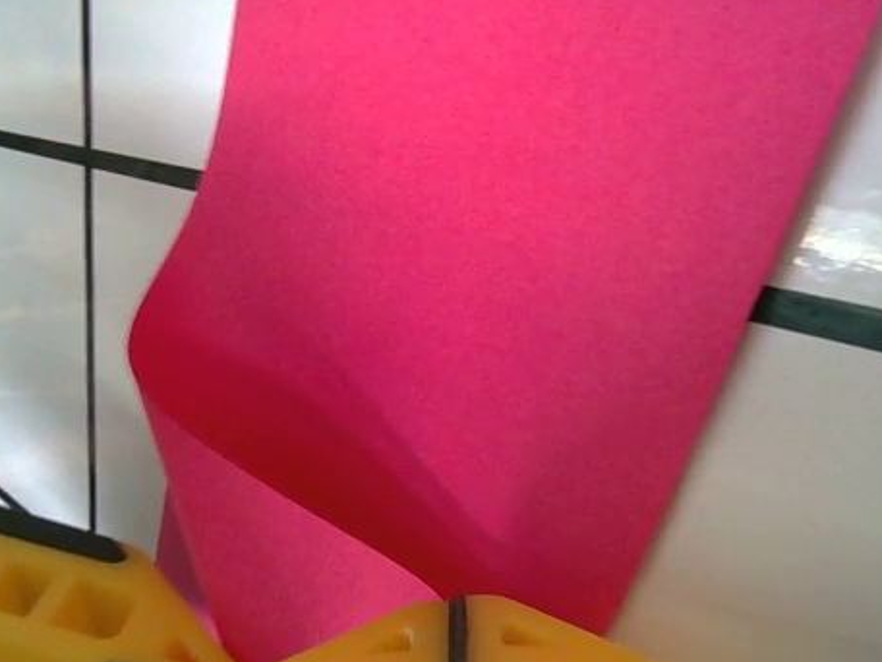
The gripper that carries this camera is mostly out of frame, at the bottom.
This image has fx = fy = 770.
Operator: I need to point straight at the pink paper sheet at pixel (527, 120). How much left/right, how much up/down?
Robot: right by 0 inches, then up by 2 inches
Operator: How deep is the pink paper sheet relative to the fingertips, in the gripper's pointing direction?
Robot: 1 inch
